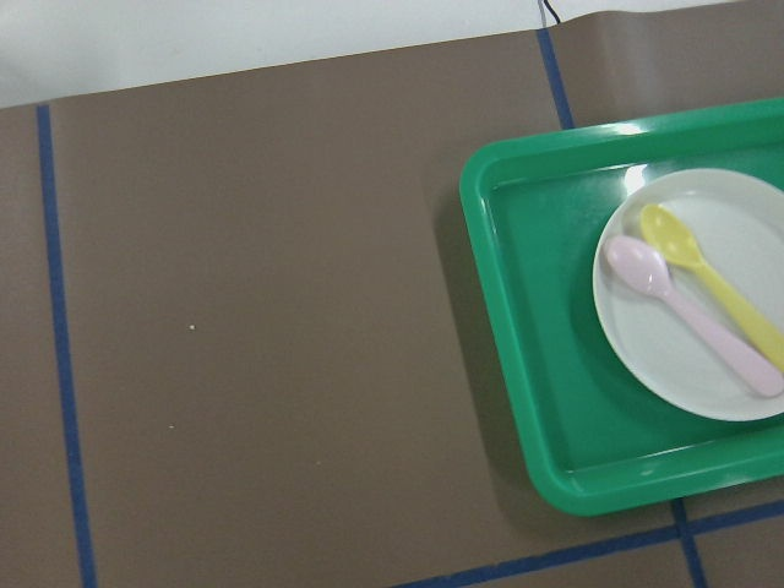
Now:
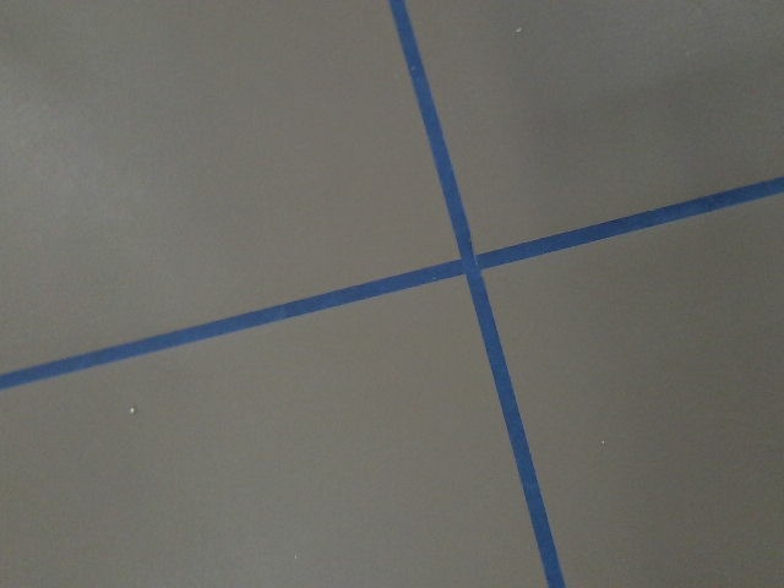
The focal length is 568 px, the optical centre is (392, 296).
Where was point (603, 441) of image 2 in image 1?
out of view
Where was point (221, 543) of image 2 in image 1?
out of view
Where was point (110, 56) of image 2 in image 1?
out of view
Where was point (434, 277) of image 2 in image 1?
out of view
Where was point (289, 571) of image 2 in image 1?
out of view
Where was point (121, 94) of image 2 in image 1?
out of view
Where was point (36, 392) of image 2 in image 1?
out of view
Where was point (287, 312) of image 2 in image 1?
out of view
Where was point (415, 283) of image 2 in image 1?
out of view
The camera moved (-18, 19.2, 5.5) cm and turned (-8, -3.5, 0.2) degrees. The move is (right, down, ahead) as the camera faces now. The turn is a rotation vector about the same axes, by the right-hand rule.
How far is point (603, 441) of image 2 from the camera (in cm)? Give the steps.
Same point in image 1: out of view, so can't triangulate
Depth by eye ≈ 34.4 cm
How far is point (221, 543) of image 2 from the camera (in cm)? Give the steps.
Same point in image 1: out of view, so can't triangulate
Depth by eye ≈ 35.8 cm
